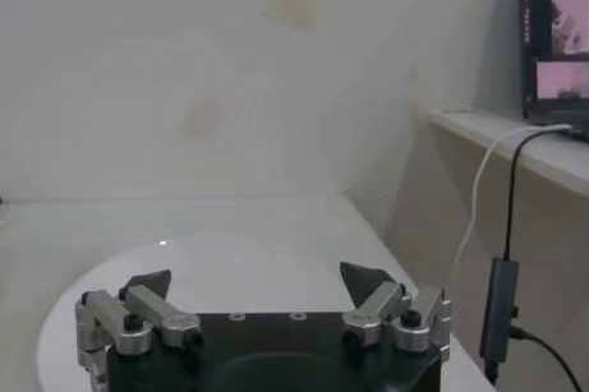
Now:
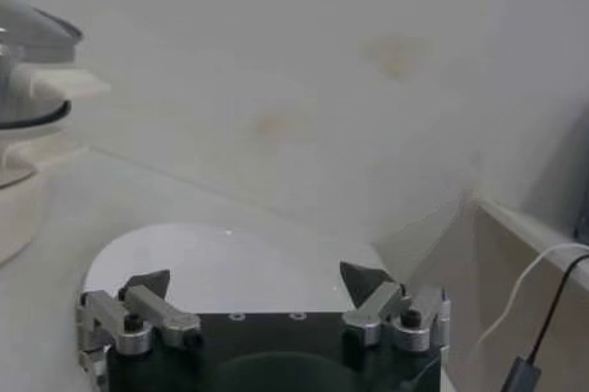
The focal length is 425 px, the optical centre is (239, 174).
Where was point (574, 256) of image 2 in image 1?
[518, 141]
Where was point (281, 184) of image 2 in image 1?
[234, 168]
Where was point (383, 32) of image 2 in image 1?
out of view
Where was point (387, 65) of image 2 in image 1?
[289, 19]
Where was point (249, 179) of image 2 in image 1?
[202, 174]
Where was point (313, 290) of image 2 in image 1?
[281, 263]
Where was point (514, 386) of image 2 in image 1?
[496, 286]
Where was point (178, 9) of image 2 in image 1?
[69, 41]
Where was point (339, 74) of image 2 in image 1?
[246, 45]
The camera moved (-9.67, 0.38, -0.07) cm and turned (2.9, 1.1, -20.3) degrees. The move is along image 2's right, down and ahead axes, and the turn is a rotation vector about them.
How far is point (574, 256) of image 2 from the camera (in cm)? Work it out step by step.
In image 1: (518, 141)
Lens distortion: small
Without the rotation = (518, 141) rotated by (-2.9, -1.1, 20.3) degrees = (498, 259)
Parallax in x = 498 - 574 = -76 px
Pixels from centre = 498 - 239 = 259 px
Depth = (focal length * move right - pixels from centre * move ahead) / parallax = (425 * (-9.67) - 259 * (-0.07)) / (-76) = (-4109.75 - (-18.13)) / (-76) = -4091.62 / (-76) = 53.8 cm
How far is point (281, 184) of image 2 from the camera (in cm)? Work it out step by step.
In image 1: (234, 168)
Lens distortion: small
Without the rotation = (234, 168) rotated by (-2.9, -1.1, 20.3) degrees = (225, 186)
Parallax in x = 225 - 281 = -56 px
Pixels from centre = 225 - 239 = -14 px
Depth = (focal length * move right - pixels from centre * move ahead) / parallax = (425 * (-9.67) - (-14) * (-0.07)) / (-56) = (-4109.75 - 0.98) / (-56) = -4110.73 / (-56) = 73.4 cm
